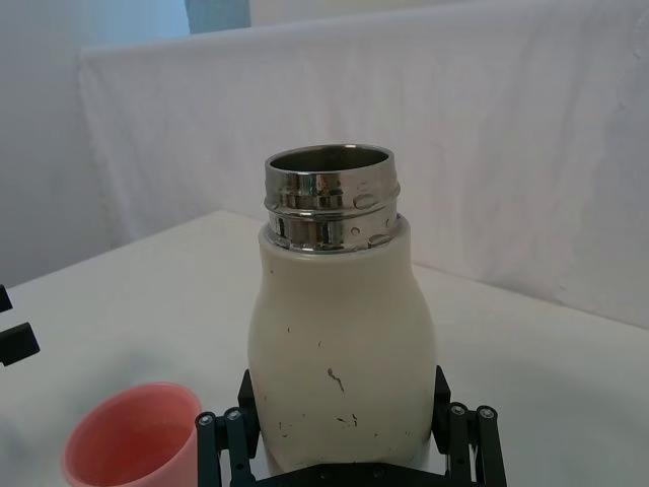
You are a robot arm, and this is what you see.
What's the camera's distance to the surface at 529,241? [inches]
16.9
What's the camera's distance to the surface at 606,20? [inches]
12.9
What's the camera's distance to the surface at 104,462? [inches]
8.3
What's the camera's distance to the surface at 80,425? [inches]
8.2
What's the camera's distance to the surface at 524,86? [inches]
15.0
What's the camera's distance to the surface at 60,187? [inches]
33.8
